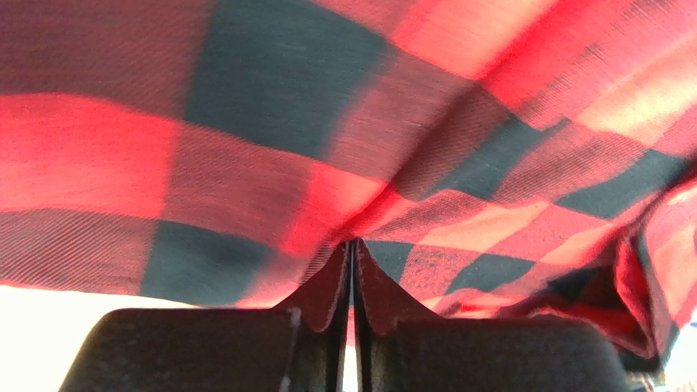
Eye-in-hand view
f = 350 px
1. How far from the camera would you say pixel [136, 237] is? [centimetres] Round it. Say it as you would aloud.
Eleven centimetres
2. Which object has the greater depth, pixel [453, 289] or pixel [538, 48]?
Pixel [453, 289]
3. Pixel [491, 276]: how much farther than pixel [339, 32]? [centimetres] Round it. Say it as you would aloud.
Eleven centimetres
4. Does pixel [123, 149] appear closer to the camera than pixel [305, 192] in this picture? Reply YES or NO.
YES
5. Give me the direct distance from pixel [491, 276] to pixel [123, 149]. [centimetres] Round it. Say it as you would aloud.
Seventeen centimetres
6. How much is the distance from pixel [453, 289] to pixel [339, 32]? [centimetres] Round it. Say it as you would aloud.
Fifteen centimetres
